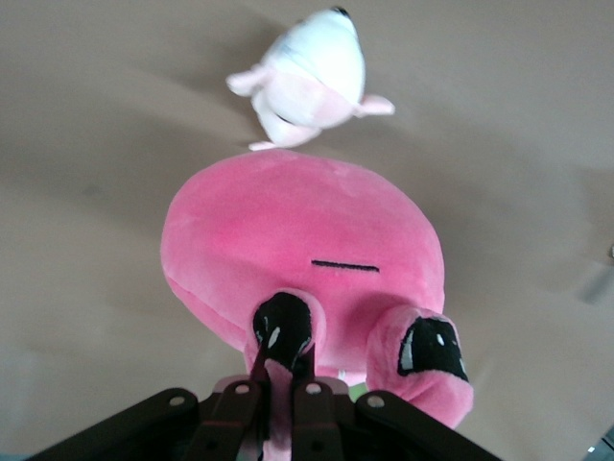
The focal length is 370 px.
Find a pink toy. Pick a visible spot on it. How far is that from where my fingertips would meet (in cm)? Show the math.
Where the fingertips would meet: pixel (286, 375), depth ≈ 16.4 cm
Pink toy: pixel (275, 230), depth ≈ 19.1 cm
Ahead = object depth - fingertip depth = 19.1 - 16.4 = 2.7 cm
Right of the fingertips ≈ -0.7 cm
Down from the fingertips ≈ -6.4 cm
Distance = sqrt(ahead^2 + right^2 + down^2) = sqrt(2.7^2 + (-0.7)^2 + (-6.4)^2) = 7.0 cm
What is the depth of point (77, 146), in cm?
46.4
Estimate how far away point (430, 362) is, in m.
0.153
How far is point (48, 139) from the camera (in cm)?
45.5
